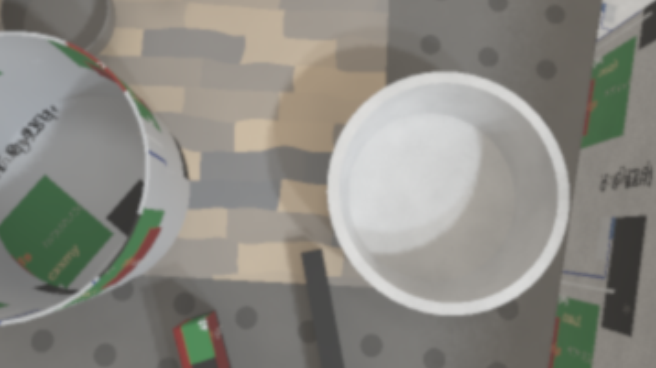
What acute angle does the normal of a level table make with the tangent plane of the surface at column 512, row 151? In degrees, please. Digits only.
14
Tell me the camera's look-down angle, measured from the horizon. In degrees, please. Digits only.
85
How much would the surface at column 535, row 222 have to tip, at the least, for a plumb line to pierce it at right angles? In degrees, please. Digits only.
81
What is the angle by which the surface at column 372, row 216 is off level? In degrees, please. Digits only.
0
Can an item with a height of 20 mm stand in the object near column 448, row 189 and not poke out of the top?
yep
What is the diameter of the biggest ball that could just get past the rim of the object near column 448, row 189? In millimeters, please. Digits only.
93
